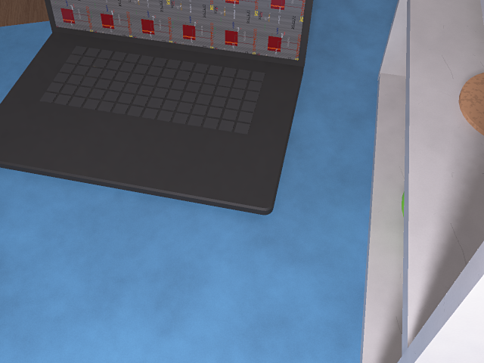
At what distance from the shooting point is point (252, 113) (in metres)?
0.624

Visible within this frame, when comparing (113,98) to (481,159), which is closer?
(481,159)

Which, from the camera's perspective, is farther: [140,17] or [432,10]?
[140,17]

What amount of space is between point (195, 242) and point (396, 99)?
0.311m

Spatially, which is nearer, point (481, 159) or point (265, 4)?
point (481, 159)

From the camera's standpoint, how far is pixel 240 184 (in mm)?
556

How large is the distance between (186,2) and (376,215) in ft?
1.170

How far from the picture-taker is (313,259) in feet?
1.685

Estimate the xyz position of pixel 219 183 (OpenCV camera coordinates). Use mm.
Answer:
(-24, 2, 557)

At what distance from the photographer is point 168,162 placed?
1.887 ft

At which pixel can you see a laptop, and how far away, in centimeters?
(162, 97), 64.0 centimeters

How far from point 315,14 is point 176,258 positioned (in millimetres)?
450

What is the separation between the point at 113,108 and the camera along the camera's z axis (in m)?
0.628

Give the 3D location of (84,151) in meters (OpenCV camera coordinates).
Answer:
(-0.180, -0.034, 0.585)

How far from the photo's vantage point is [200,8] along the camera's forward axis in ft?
2.140

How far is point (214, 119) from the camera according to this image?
616mm

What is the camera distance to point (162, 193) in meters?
0.554

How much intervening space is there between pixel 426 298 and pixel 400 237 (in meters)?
0.211
